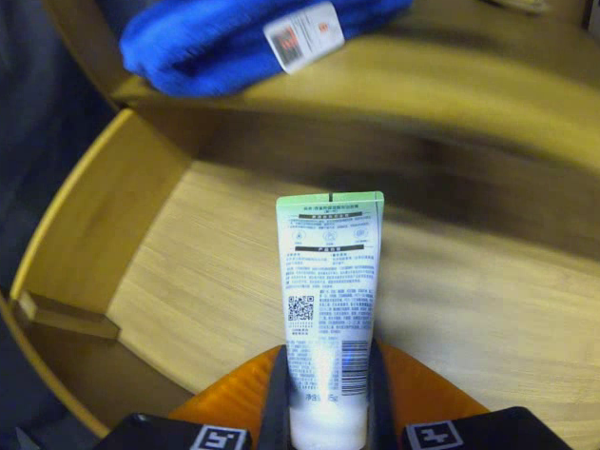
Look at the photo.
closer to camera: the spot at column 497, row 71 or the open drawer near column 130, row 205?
spot at column 497, row 71
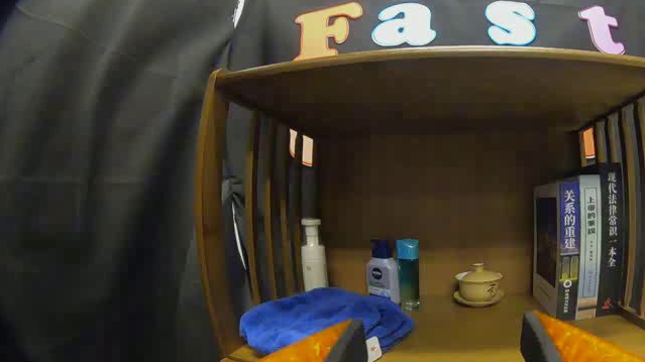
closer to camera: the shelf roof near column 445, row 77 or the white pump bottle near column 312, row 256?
shelf roof
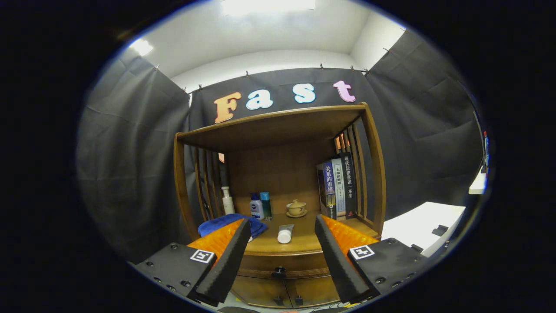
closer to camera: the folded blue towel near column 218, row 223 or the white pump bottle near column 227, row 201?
folded blue towel
